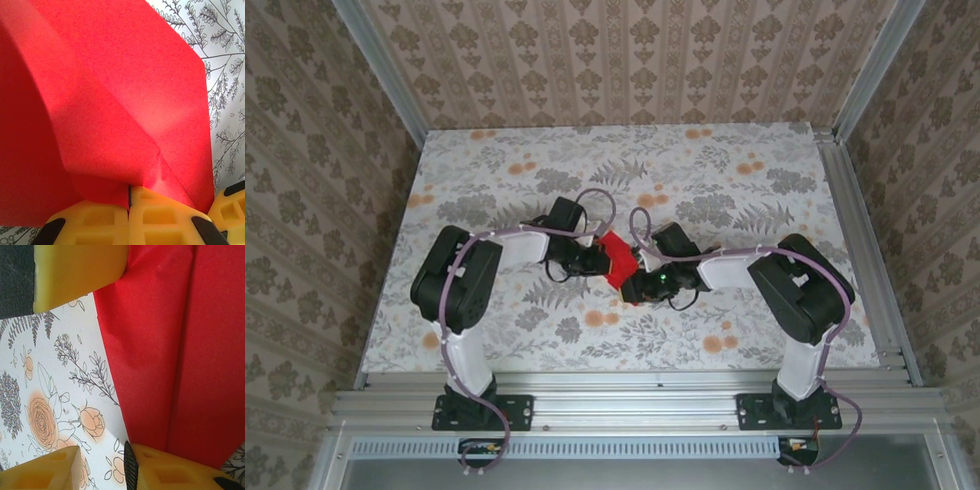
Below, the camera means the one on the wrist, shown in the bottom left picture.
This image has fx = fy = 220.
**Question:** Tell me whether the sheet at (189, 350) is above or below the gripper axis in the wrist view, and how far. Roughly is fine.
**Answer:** up: 48 millimetres

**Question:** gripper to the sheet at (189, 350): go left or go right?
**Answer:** right

